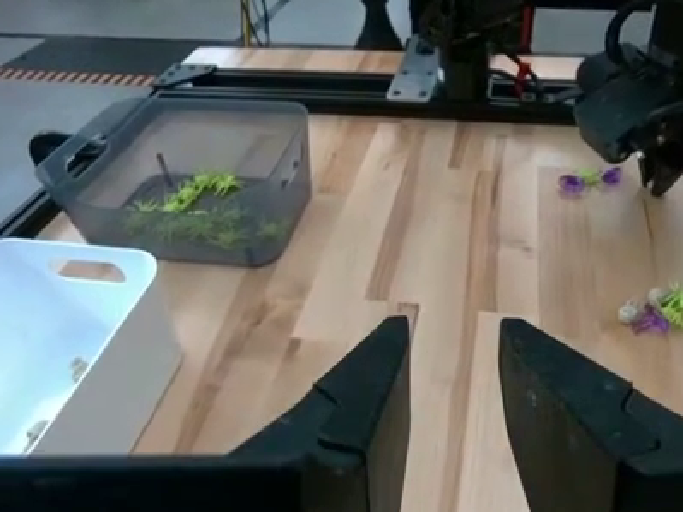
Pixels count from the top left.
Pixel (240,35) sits 3.202 m from the camera.
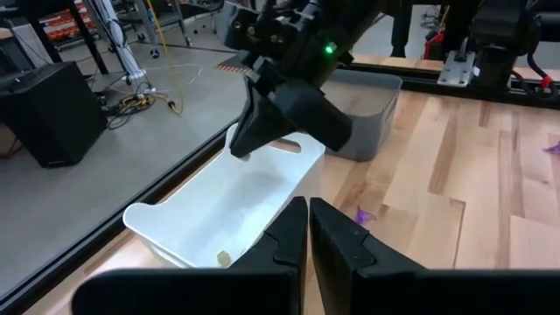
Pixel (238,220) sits 0.350 m from the camera.
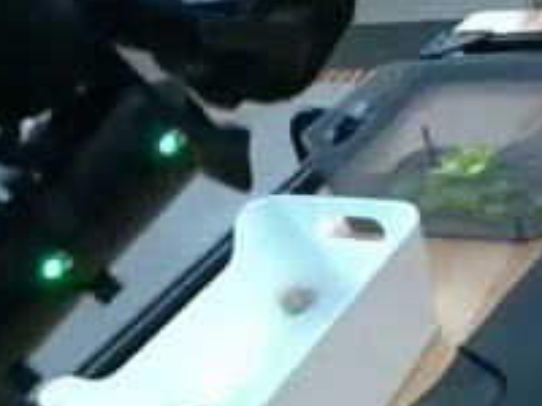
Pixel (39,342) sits 0.348 m from the camera.
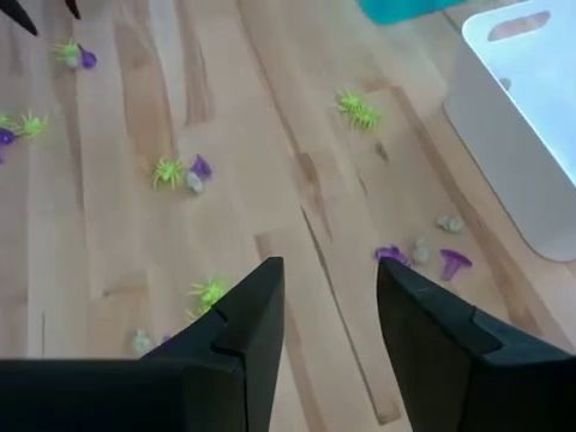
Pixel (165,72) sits 0.400 m from the camera.
